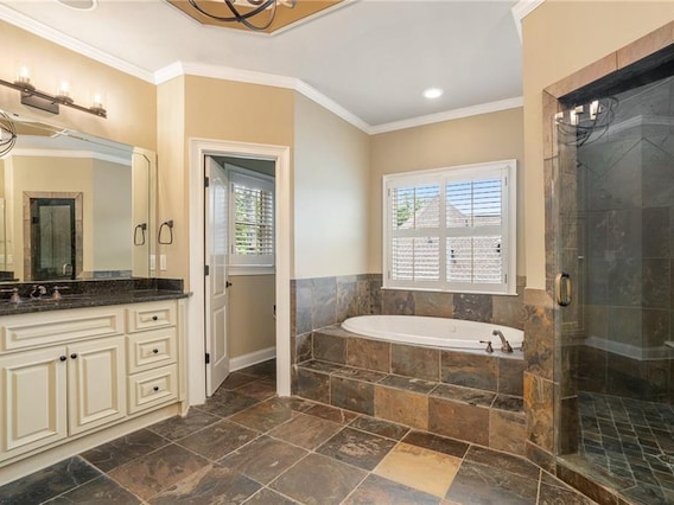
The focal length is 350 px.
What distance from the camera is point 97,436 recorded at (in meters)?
2.19

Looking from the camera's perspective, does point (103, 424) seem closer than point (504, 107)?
Yes

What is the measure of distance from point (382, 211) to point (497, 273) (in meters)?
1.37

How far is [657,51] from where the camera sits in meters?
1.39

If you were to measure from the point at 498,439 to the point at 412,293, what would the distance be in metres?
1.78

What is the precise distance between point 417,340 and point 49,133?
114 inches

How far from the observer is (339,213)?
351cm

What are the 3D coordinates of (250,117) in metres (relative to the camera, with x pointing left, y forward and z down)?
(0.69, 2.84, -1.09)

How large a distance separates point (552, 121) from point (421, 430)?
2.05m

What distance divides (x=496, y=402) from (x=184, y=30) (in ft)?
10.2

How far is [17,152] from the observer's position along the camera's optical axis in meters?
2.19

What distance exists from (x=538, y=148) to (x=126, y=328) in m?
2.76

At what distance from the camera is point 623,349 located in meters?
2.47

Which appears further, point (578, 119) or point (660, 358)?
point (660, 358)

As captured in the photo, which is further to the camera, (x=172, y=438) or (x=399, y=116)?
(x=399, y=116)

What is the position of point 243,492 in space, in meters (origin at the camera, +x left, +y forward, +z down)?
(0.46, 1.73, 1.18)

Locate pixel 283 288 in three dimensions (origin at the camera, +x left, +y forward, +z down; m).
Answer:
(0.45, 2.93, 0.30)

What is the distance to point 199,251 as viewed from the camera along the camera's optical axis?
2753mm

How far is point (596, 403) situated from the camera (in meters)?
2.16

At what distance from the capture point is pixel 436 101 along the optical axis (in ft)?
10.8

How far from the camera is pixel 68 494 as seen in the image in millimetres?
1743

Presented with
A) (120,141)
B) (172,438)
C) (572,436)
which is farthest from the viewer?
(120,141)

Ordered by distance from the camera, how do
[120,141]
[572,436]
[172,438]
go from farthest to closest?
[120,141] → [172,438] → [572,436]
